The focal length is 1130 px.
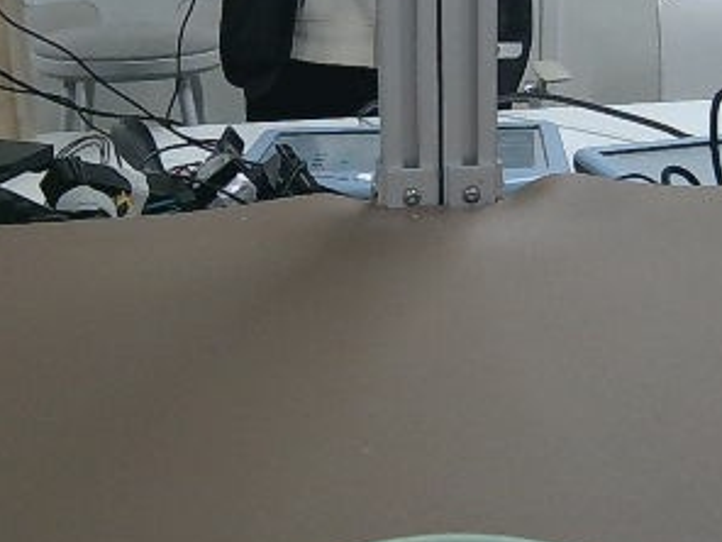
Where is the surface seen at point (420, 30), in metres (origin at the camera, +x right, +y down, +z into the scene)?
(0.031, -0.125, 0.584)

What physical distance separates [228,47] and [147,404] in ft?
3.61

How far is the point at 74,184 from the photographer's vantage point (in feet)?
2.53

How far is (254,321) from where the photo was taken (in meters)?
0.49

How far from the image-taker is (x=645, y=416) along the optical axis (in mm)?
396

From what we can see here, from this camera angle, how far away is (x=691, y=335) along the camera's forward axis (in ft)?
1.50

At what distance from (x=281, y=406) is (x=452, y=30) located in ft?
0.84

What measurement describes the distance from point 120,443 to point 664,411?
188mm

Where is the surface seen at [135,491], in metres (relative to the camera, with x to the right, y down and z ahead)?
(-0.070, 0.069, 0.365)

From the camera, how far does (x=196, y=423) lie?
404 millimetres

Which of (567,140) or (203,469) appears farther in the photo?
(567,140)

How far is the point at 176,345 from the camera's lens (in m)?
0.47

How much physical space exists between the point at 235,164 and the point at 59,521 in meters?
0.58

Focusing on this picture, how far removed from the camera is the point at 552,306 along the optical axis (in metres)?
0.49

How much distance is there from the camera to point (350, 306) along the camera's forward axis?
0.50m

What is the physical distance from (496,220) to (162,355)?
0.21m

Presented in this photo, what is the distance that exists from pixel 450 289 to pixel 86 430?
0.590ft

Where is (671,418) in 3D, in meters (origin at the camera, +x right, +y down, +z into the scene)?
(0.108, 0.051, 0.394)

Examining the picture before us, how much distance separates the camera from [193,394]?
42.7 centimetres
